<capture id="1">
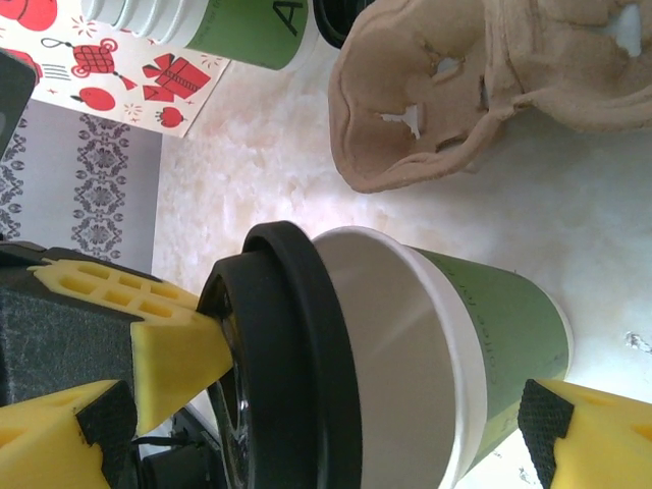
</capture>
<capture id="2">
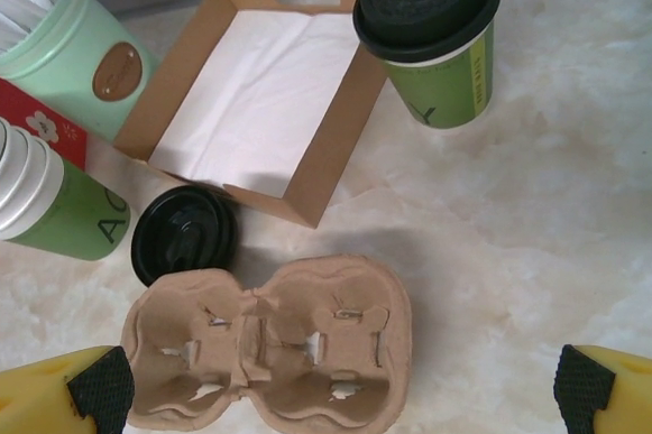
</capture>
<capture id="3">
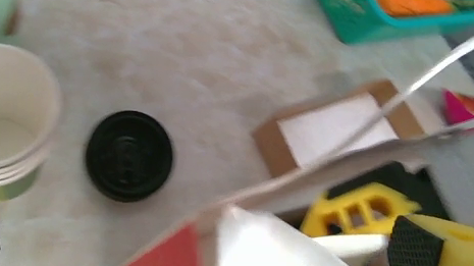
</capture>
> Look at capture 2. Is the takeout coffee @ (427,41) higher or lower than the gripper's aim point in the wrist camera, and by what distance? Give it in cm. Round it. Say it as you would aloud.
Up: five centimetres.
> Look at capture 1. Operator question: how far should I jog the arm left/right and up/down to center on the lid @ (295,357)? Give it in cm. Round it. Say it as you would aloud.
Left: one centimetre, up: one centimetre.
